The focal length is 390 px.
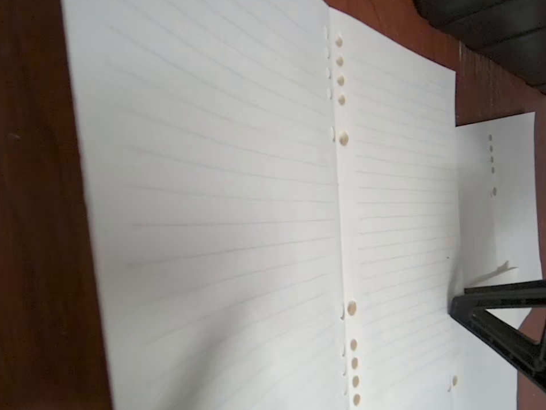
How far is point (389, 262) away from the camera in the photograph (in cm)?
22.3

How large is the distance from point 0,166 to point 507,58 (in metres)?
0.394

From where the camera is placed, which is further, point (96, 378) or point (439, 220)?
point (439, 220)

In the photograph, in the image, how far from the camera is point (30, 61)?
118 mm

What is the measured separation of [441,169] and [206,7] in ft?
0.672

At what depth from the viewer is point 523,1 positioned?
0.244m

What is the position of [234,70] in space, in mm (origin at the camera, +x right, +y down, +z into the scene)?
(-14, -46, 148)

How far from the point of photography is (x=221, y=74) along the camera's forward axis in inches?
5.55

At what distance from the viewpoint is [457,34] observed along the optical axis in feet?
0.971

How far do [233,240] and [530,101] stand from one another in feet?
1.523

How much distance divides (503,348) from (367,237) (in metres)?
0.127

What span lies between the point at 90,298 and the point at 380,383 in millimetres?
166

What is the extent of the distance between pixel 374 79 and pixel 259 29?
0.091 metres

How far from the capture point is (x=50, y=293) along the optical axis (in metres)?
0.117

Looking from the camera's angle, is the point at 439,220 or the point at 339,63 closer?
the point at 339,63

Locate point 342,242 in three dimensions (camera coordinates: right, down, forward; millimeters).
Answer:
(35, 18, 194)

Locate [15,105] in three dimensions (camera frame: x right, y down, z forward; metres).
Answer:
(-0.072, -0.026, 0.115)

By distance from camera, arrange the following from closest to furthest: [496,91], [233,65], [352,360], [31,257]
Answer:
[31,257] → [233,65] → [352,360] → [496,91]

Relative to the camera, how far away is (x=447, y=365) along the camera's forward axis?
27.1cm

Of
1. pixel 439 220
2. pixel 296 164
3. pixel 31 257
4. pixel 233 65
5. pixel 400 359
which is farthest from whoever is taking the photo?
pixel 439 220

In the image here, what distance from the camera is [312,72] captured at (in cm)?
18.9

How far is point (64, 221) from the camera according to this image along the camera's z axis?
0.120m

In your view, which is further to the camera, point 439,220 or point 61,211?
point 439,220
